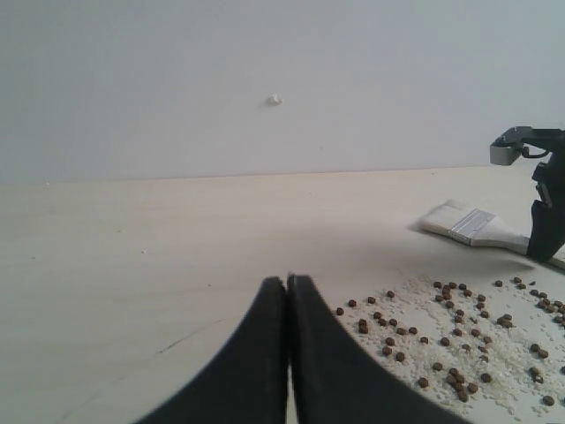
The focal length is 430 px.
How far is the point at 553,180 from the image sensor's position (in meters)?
0.438

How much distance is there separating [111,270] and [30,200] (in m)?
0.224

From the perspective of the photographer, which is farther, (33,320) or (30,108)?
(30,108)

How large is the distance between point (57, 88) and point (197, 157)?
210 mm

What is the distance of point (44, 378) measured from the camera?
344 millimetres

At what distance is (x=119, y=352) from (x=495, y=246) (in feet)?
1.474

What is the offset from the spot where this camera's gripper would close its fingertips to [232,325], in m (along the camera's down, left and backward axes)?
(0.091, 0.046, -0.284)

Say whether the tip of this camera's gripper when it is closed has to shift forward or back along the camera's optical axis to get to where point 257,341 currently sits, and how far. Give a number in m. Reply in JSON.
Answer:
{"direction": "back", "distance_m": 0.036}

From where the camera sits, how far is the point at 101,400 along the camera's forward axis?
12.94 inches

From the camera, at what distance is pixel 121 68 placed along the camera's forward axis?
59.5cm

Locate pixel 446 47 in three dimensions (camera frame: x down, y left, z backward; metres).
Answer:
(-0.225, -0.257, -0.681)

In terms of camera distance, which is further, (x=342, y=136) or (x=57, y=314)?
(x=342, y=136)

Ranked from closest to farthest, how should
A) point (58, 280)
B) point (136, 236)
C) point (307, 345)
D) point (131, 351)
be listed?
point (307, 345) < point (131, 351) < point (58, 280) < point (136, 236)

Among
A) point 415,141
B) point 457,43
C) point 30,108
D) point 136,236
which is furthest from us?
point 415,141

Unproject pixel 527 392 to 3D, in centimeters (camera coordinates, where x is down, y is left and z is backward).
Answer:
(16.0, -19.8, -35.1)

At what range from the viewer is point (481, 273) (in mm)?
496

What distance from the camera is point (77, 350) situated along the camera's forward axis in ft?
1.219

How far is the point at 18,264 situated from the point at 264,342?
484mm

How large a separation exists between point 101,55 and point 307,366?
60.0 centimetres

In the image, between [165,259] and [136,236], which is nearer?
[165,259]

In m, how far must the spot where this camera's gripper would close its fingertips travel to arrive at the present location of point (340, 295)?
0.344

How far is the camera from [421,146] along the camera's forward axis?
29.88 inches

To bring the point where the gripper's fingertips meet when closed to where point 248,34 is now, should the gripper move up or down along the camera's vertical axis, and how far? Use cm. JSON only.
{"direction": "up", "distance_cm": 25.2}

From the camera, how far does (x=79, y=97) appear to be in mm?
603

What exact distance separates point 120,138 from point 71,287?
0.872ft

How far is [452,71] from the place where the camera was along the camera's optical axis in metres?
0.703

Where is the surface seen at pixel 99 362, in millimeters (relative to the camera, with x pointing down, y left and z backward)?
(140, 149, -361)
